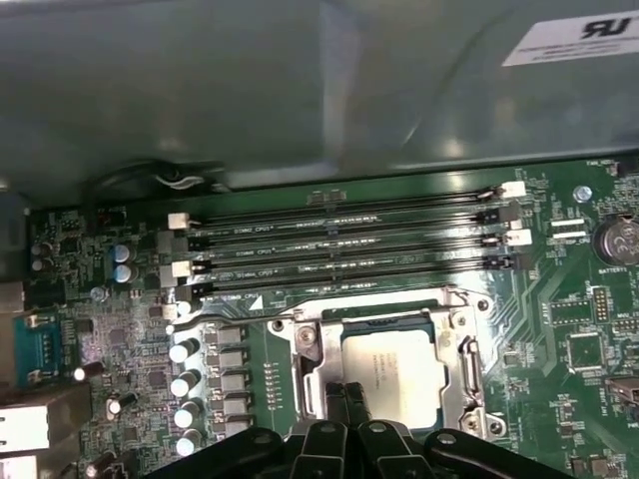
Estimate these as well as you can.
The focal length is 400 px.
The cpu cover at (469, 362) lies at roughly 17 centimeters from the camera.
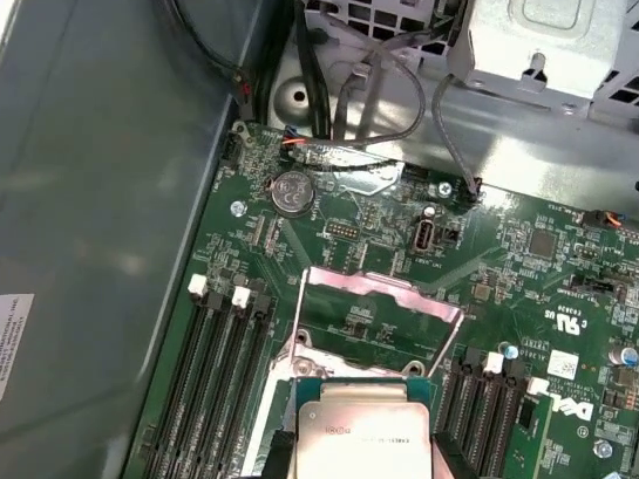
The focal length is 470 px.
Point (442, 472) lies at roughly 13 centimeters from the camera.
